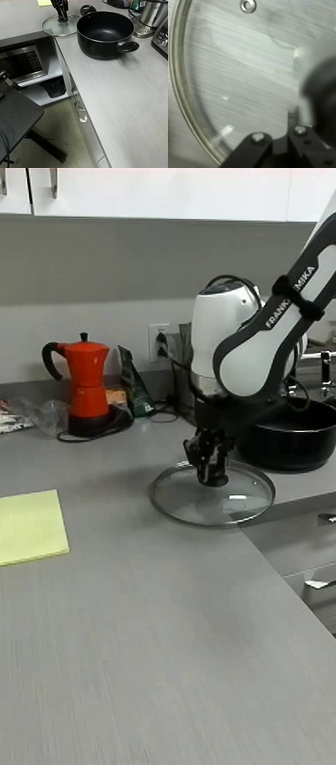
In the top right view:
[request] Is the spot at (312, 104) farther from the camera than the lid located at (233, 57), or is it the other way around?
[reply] The lid located at (233, 57).
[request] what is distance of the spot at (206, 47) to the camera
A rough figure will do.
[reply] 22 cm.
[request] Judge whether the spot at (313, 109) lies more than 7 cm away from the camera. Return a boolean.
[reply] True
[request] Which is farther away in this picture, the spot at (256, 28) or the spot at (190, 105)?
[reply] The spot at (190, 105).
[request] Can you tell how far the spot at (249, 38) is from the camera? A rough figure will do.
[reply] 21 cm.
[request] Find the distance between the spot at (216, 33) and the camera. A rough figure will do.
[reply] 21 cm.
